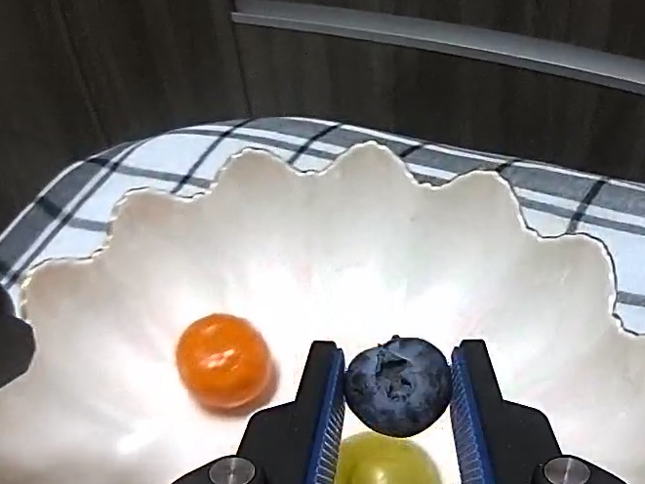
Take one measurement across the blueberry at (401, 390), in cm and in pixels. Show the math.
Real size ≈ 1.9 cm
Edges: (379, 344), (421, 432)
Size in the image = √((421 − 379)² + (432 − 344)²) = 98 px
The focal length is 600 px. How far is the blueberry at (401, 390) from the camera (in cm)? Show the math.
Depth = focal length × real size ÷ size in the image = 600 × 1.9 ÷ 98 = 11.6 cm
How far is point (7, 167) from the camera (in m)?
0.858
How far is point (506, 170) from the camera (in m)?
0.386
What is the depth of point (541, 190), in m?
0.368
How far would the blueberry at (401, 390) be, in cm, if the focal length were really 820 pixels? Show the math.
Depth = focal length × real size ÷ size in the image = 820 × 1.9 ÷ 98 = 15.9 cm
